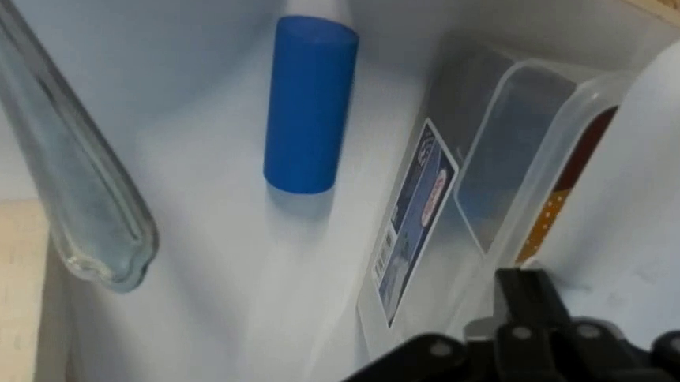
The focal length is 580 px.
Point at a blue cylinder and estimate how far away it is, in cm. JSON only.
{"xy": [317, 43], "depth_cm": 20.3}
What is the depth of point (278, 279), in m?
0.294
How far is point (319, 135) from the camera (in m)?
0.225
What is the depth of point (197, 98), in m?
0.224
